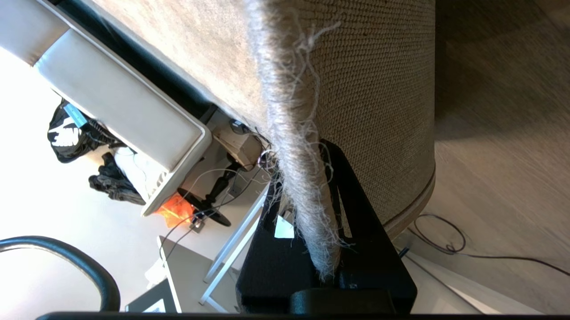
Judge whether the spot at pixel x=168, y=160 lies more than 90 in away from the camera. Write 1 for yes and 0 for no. 0
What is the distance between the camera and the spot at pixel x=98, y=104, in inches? Close to 51 in.
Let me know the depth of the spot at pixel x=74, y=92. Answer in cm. Maybe 127 cm.
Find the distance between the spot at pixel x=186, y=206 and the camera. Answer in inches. The depth is 76 in.
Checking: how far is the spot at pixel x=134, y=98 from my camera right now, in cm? It's roughly 134 cm from the lens.
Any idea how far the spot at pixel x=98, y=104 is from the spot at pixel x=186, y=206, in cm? Straight line: 86 cm.
